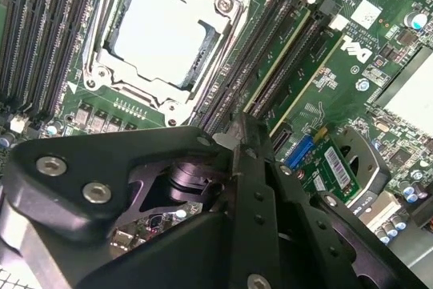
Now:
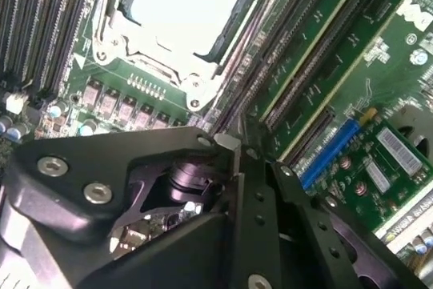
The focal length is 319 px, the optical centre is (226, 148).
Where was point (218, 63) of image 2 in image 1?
[190, 91]
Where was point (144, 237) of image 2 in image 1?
[131, 236]
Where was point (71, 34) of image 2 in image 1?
[65, 66]
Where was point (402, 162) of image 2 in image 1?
[337, 177]
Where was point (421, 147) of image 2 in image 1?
[353, 165]
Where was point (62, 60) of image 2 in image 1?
[58, 87]
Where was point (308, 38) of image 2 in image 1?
[262, 73]
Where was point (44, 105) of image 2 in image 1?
[42, 125]
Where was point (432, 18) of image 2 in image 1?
[370, 52]
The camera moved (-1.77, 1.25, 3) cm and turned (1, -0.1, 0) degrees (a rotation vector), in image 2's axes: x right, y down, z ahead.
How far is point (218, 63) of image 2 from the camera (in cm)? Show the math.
In image 1: (190, 91)
Lens distortion: small
With the camera's turn undone = (190, 91) rotated by (-1, 0.1, 0) degrees = (191, 97)
Disparity in y = 97 - 63 = 34 px
Pixels from centre = 97 - 148 = -51 px
Depth = (focal length · move down - pixels from centre · move ahead) / disparity = (319 · 1.25 - (-51) · 3) / 34 = (398.75 - (-153)) / 34 = 551.75 / 34 = 16.2 cm
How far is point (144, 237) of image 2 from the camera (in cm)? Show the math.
In image 1: (131, 236)
Lens distortion: small
With the camera's turn undone = (131, 236) rotated by (-1, 0.1, 0) degrees = (131, 242)
Disparity in x = 131 - 144 = -13 px
Pixels from centre = 131 - 226 = -95 px
Depth = (focal length · move right - pixels from centre · move ahead) / disparity = (319 · (-1.77) - (-95) · 3) / (-13) = (-564.63 - (-285)) / (-13) = -279.63 / (-13) = 21.5 cm
